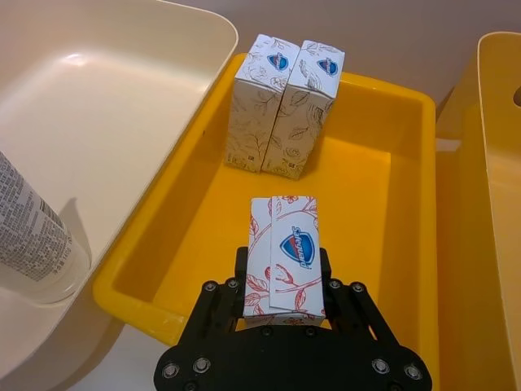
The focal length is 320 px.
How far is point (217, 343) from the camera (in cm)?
11.7
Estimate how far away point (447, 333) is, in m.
0.161
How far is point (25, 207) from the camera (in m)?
0.178
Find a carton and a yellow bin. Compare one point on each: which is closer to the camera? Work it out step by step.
Carton: at (310, 94), depth ≈ 21.8 cm
Yellow bin: at (369, 171), depth ≈ 31.1 cm
Comparison: 21.8 < 31.1
Answer: carton
